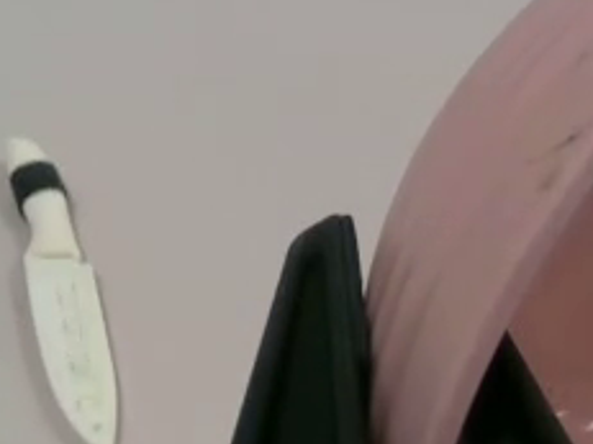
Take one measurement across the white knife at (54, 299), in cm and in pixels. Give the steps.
Physical span ≈ 2.6 cm
Opposite edges: (32, 304), (95, 292)
Span in pixels = √((95 − 32)² + (304 − 292)²) = 64 px
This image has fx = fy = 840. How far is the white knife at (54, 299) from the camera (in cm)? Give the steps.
Distance = focal length × physical span / span in pixels = 840 × 2.6 / 64 = 34.1 cm
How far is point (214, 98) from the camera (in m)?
0.535
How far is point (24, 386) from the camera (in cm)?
31.7
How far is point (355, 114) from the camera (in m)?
0.533
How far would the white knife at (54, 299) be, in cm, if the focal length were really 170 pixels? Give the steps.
Distance = focal length × physical span / span in pixels = 170 × 2.6 / 64 = 6.9 cm
